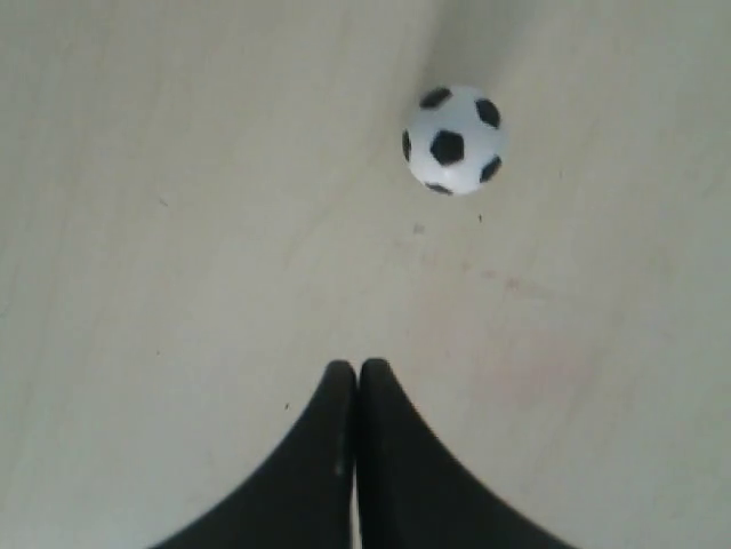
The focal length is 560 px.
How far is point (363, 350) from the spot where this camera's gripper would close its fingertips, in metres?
0.11

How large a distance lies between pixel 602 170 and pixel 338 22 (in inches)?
5.04

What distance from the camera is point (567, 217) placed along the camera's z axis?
24.4 cm

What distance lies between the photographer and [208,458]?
0.749 ft

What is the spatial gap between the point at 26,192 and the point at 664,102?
0.25m

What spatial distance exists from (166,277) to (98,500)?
0.10 m

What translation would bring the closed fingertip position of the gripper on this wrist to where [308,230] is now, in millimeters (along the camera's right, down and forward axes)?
(-20, -40, 92)

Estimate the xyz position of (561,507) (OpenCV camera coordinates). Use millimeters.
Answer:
(103, 133, 295)

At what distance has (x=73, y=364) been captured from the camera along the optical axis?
20.3cm

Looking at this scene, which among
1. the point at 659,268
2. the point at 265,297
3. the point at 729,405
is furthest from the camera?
the point at 729,405

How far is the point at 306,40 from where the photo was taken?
0.19m

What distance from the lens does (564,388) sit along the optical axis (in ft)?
0.89

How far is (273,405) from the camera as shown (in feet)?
0.75

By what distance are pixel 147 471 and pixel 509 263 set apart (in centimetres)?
16.9

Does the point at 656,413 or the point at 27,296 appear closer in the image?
the point at 27,296

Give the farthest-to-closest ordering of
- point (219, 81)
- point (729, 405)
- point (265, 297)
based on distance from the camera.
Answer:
point (729, 405)
point (265, 297)
point (219, 81)

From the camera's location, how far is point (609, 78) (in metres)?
0.23

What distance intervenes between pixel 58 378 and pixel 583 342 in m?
0.22

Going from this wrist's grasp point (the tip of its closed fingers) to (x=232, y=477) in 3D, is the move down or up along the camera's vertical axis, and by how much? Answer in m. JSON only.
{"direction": "down", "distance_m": 0.061}

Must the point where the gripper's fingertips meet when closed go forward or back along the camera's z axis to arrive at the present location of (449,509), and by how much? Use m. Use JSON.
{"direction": "back", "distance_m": 0.053}

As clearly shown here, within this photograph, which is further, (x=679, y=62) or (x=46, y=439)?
(x=679, y=62)

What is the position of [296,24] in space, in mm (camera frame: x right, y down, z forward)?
(-23, -76, 191)

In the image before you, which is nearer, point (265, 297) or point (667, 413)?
point (265, 297)

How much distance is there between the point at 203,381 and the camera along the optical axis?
218 mm

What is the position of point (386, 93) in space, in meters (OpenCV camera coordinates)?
(0.008, -0.058, 0.206)

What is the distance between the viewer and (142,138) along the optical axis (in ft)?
0.61

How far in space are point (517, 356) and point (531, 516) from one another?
3.76 inches
